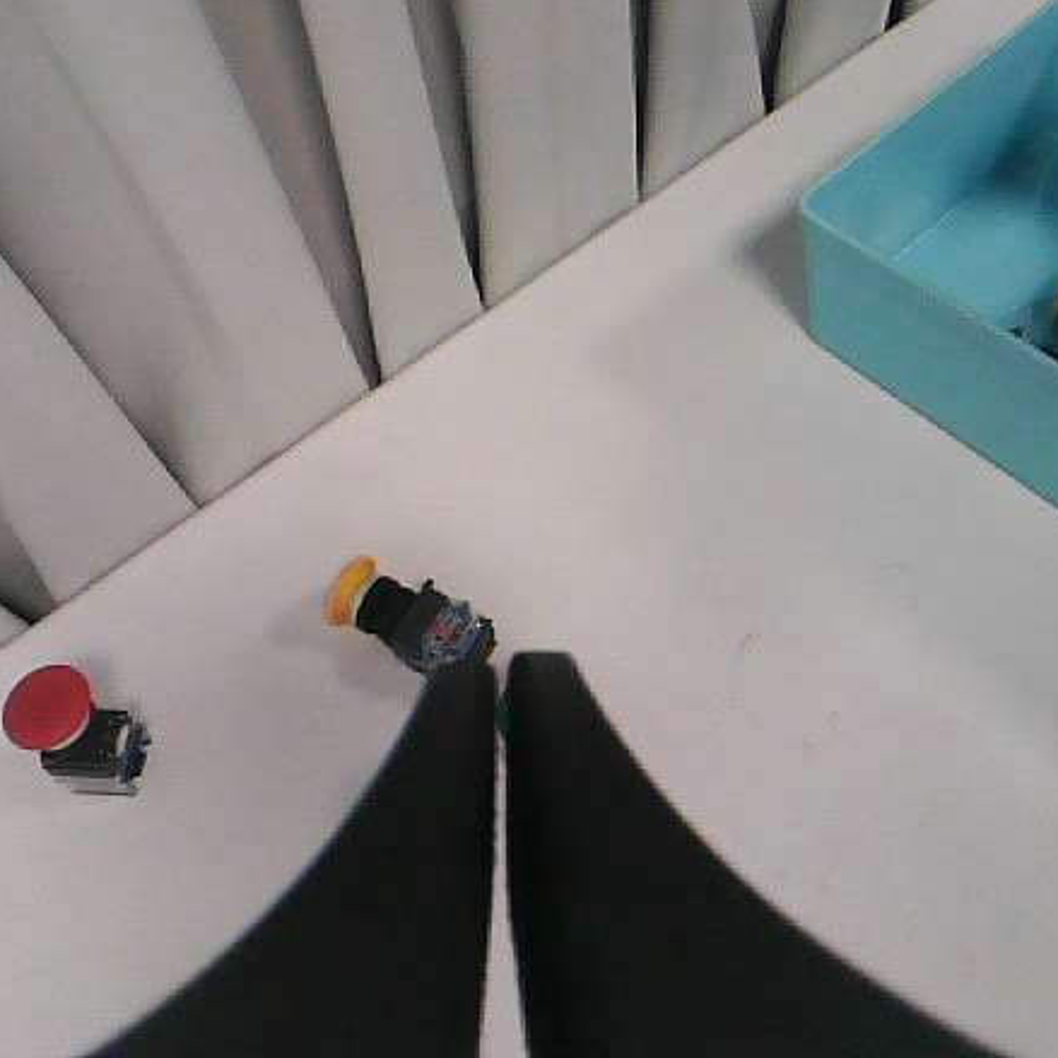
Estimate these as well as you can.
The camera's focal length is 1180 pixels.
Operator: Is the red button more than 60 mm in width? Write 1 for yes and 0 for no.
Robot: 0
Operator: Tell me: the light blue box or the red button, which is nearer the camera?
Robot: the red button
